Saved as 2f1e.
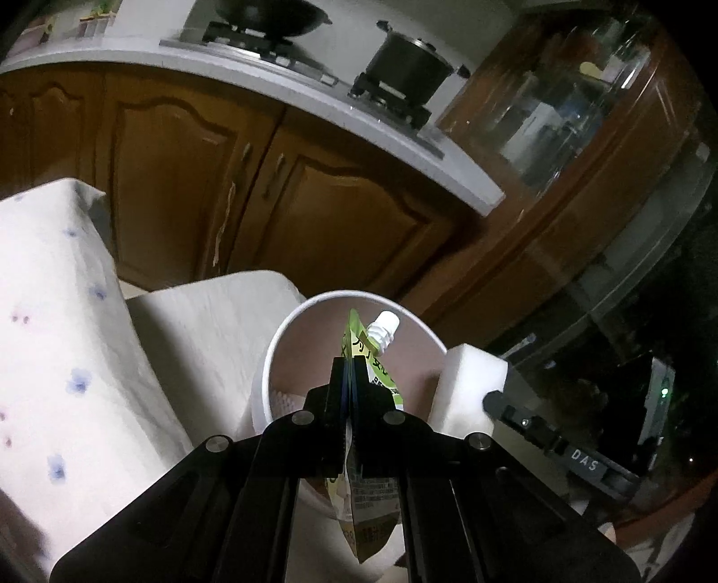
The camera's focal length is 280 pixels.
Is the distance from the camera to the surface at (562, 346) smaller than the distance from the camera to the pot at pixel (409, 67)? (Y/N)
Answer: N
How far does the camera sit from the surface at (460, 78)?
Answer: 29.2 inches
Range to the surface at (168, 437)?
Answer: 5.5 inches
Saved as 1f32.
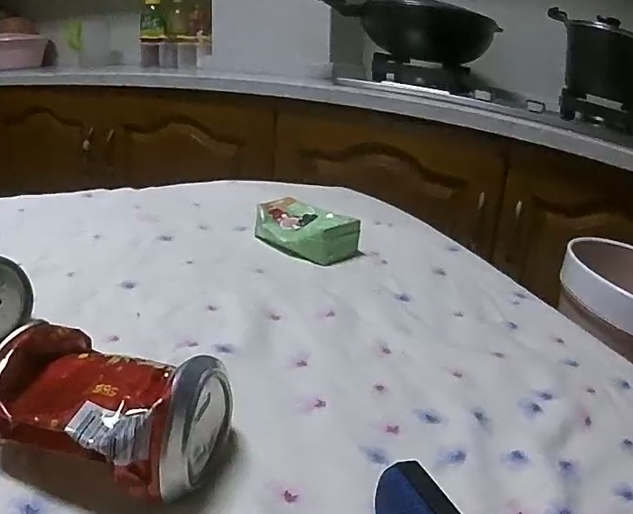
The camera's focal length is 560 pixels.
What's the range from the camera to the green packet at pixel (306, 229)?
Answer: 18.7 inches
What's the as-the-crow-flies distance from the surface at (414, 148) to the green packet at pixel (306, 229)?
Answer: 23.8 inches
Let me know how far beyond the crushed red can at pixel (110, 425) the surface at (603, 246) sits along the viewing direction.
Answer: 16.4 inches
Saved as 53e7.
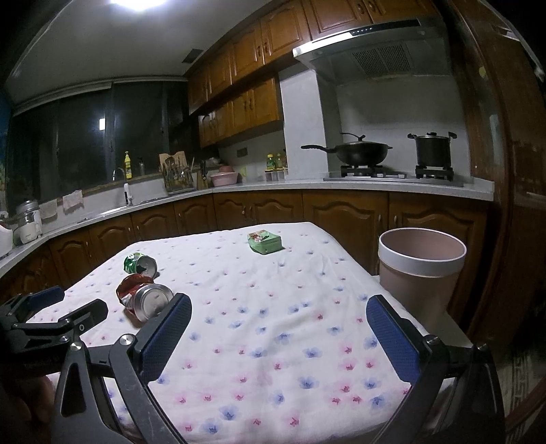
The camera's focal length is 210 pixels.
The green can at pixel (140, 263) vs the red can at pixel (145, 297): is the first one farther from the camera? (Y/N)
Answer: Y
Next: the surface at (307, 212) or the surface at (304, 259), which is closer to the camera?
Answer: the surface at (304, 259)
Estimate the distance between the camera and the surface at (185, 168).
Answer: 72.3 inches
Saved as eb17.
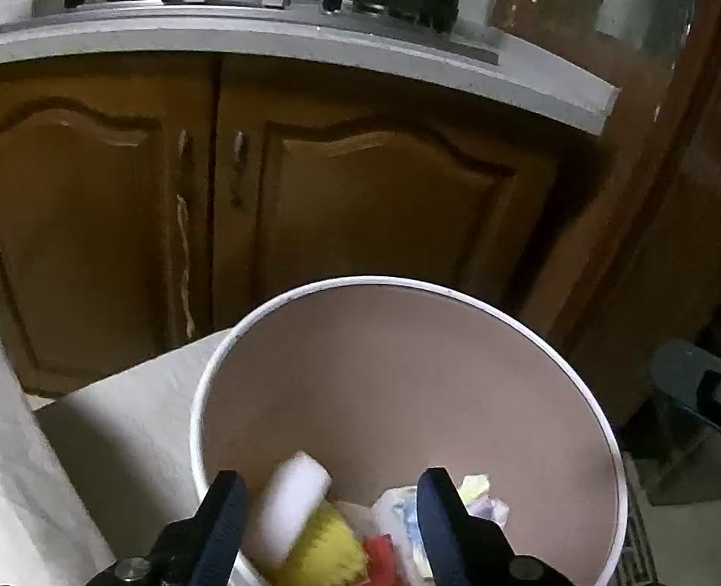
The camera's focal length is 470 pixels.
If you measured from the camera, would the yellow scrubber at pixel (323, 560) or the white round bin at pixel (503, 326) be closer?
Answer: the yellow scrubber
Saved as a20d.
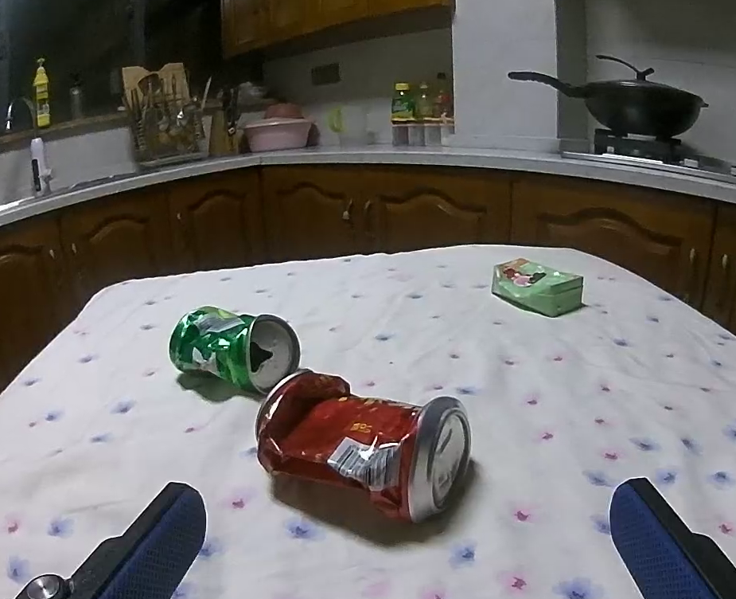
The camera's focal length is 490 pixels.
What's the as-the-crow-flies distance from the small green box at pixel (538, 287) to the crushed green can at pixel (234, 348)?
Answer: 11.4 inches
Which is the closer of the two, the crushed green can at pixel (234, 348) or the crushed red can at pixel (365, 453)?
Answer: the crushed red can
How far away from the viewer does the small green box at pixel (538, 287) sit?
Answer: 17.8 inches
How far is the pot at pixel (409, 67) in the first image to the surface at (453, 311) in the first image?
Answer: 25.3 inches
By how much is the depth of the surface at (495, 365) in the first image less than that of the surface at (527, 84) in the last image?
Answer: 42.0 inches
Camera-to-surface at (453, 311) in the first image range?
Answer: 25.3 inches
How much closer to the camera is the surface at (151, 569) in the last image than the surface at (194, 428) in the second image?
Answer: 4.6 inches
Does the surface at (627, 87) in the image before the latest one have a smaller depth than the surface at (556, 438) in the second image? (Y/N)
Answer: N
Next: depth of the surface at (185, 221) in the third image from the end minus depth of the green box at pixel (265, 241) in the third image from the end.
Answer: 42.5 inches
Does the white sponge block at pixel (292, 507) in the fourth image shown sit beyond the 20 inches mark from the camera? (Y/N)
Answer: N
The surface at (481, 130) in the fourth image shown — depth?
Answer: 22.1 inches
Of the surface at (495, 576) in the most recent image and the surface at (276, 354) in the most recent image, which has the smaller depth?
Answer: the surface at (495, 576) in the most recent image
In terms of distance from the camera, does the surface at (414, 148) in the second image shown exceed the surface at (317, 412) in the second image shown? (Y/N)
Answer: Y
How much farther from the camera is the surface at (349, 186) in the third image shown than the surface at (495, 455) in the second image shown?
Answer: 25.2 inches
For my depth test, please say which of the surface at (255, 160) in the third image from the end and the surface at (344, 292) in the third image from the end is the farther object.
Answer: the surface at (255, 160) in the third image from the end
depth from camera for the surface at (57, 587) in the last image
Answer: 2.4 inches
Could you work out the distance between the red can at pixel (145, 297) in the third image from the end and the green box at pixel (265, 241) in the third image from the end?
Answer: 11.4 inches
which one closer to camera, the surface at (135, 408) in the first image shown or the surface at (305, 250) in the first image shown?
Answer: the surface at (135, 408) in the first image shown
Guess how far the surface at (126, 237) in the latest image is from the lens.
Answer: 52.0 inches
